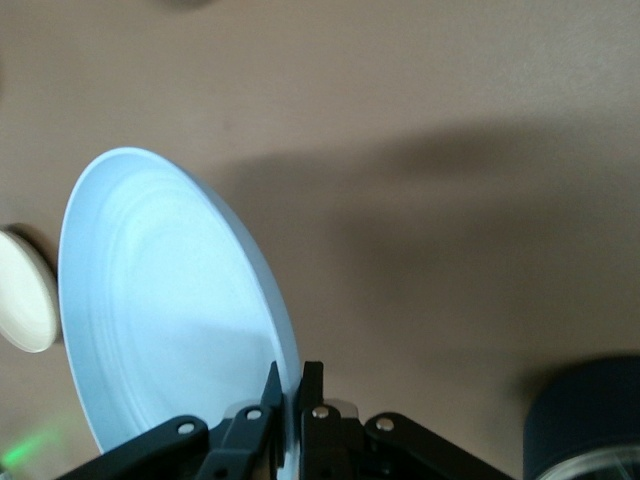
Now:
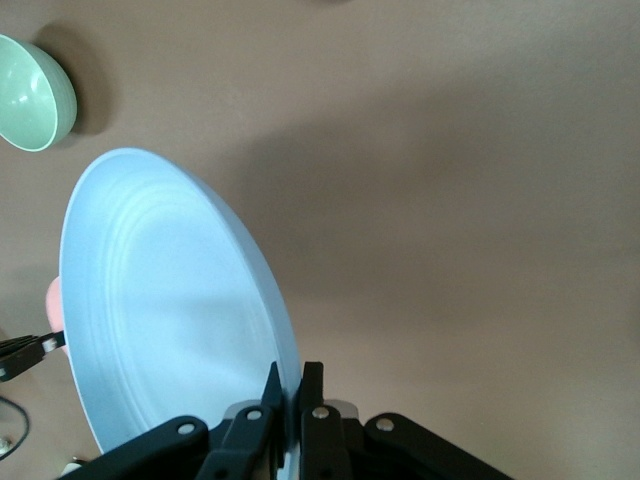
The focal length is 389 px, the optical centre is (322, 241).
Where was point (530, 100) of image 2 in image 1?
[366, 152]
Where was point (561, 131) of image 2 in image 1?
[398, 195]
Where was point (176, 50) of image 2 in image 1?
[48, 39]
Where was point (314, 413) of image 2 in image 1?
on the gripper
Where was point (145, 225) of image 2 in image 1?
moved
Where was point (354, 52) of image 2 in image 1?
[199, 68]
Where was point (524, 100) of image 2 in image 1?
[360, 151]
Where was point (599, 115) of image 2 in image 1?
[438, 184]
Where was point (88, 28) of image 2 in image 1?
out of view
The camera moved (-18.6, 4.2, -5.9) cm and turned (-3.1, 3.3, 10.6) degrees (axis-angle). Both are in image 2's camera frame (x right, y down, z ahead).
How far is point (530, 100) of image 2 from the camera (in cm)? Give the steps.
Same point in image 1: (366, 152)
Lens distortion: small
Corrected for the turn = (366, 152) rotated by (3.1, -3.3, -10.6) degrees = (325, 125)
Shift in x = 325 - 530 = -205 px
Pixels from centre = 325 - 322 = 3 px
Depth = (focal length * move right - pixels from centre * move ahead) / shift = (389 * (-18.6) - 3 * (-5.9)) / (-205) = (-7235.4 - (-17.7)) / (-205) = -7217.7 / (-205) = 35.2 cm
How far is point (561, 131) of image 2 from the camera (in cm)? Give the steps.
Same point in image 1: (398, 195)
Lens distortion: small
Corrected for the turn = (398, 195) rotated by (3.1, -3.3, -10.6) degrees = (364, 163)
Shift in x = 364 - 561 = -197 px
Pixels from centre = 364 - 322 = 42 px
Depth = (focal length * move right - pixels from centre * move ahead) / shift = (389 * (-18.6) - 42 * (-5.9)) / (-197) = (-7235.4 - (-247.8)) / (-197) = -6987.6 / (-197) = 35.5 cm
